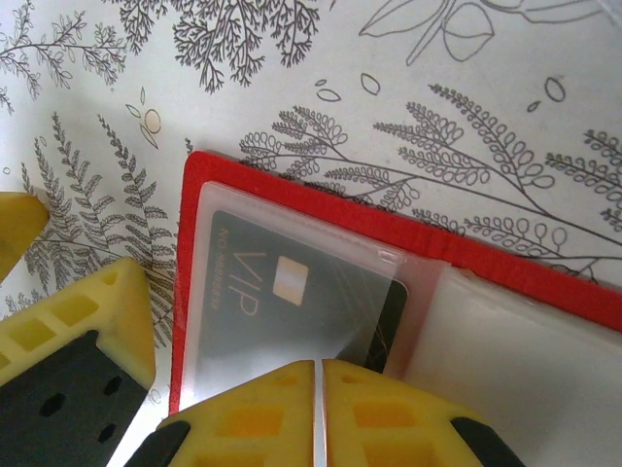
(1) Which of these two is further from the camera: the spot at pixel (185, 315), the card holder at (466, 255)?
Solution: The spot at pixel (185, 315), it's more distant.
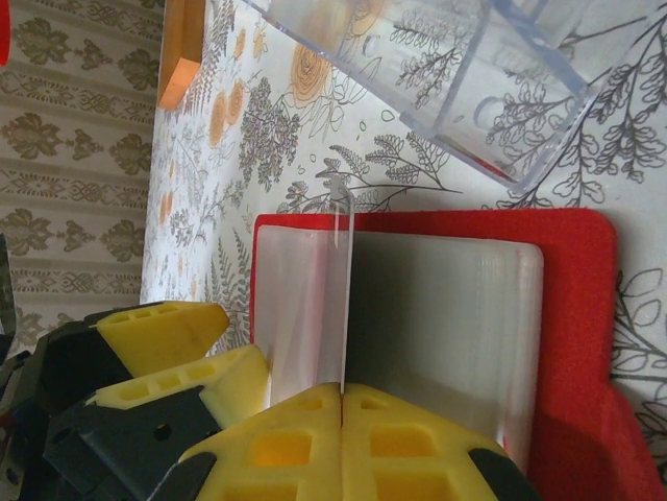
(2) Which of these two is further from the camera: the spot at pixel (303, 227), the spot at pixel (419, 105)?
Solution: The spot at pixel (303, 227), it's more distant.
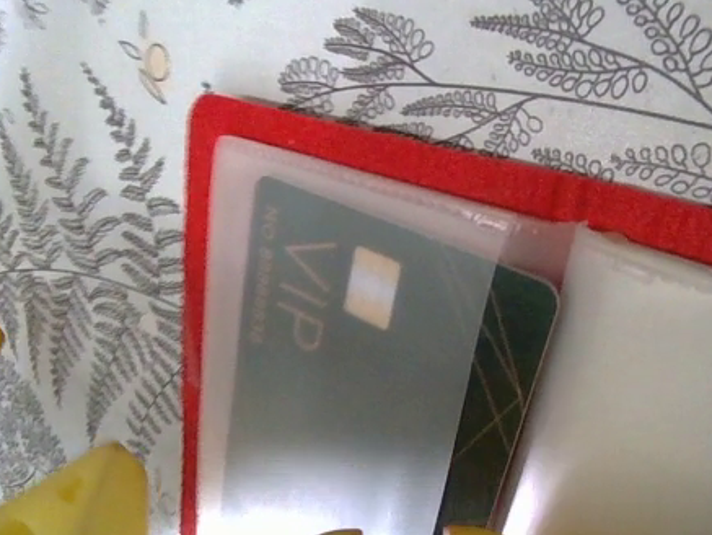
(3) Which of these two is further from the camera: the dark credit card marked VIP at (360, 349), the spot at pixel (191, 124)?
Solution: The spot at pixel (191, 124), it's more distant.
